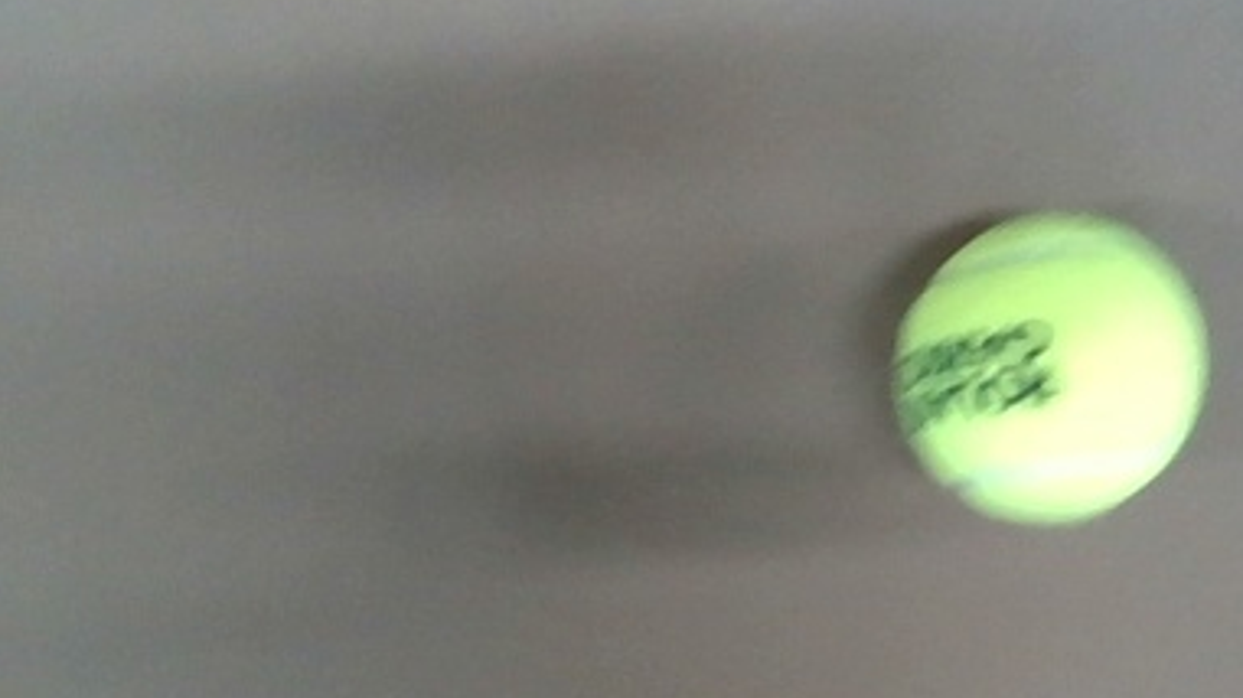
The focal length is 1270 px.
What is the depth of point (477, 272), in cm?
31.9
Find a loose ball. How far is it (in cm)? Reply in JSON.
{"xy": [1052, 370], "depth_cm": 26.0}
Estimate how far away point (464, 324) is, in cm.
32.4
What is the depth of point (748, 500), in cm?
33.6
